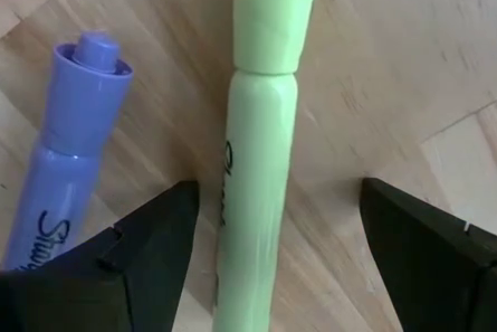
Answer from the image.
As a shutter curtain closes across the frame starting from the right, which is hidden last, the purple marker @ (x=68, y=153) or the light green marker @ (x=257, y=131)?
the purple marker
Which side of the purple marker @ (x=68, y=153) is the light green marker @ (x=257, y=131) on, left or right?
right
